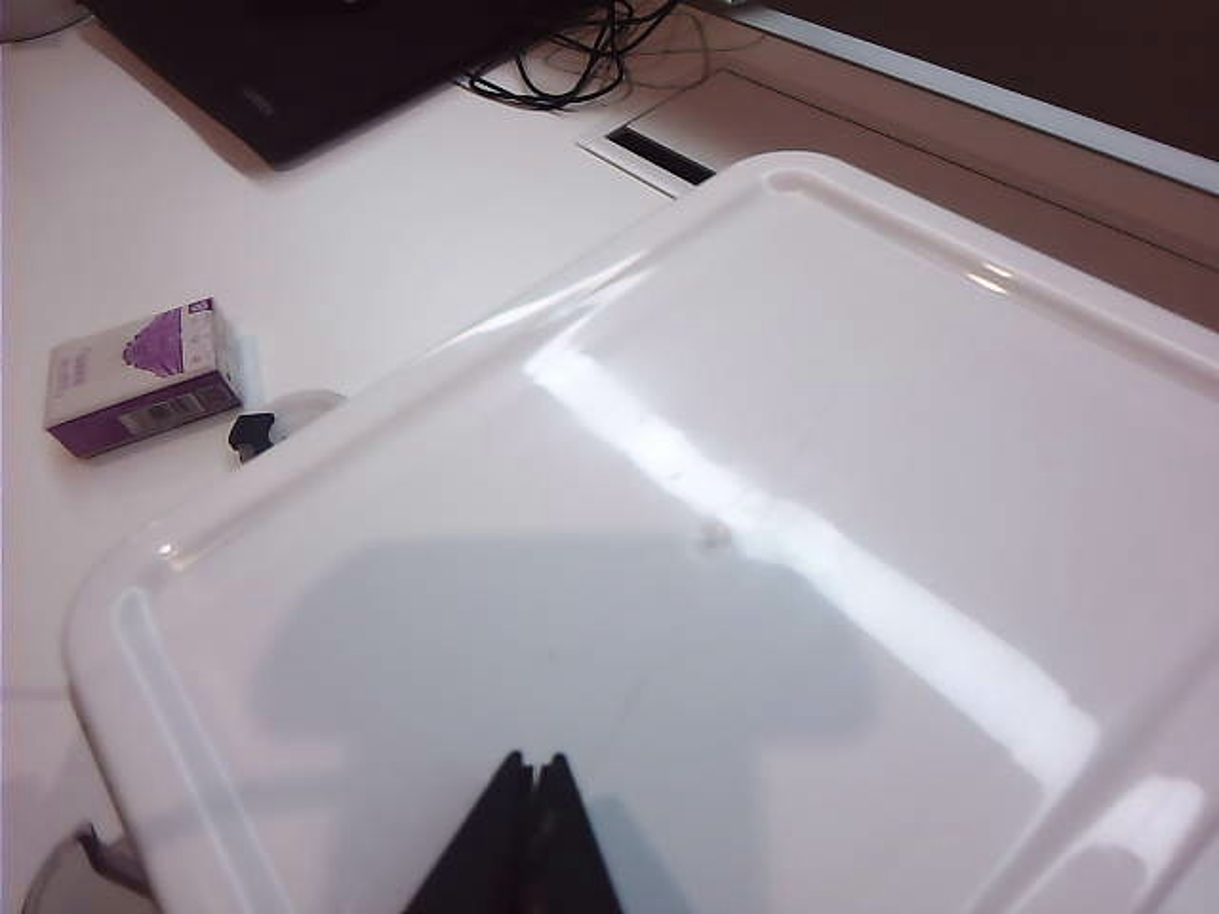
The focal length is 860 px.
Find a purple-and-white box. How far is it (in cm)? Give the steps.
Location: (128, 381)
Edge pixels: (119, 328), (154, 433)
Size in the image = sqrt((154 - 119)^2 + (433 - 328)^2) = 111 px
Actual size ≈ 5.2 cm
Depth = focal length * actual size / size in the image = 860 * 5.2 / 111 = 40.3 cm
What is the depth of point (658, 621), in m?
0.150
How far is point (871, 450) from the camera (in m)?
0.167
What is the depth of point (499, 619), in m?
0.152
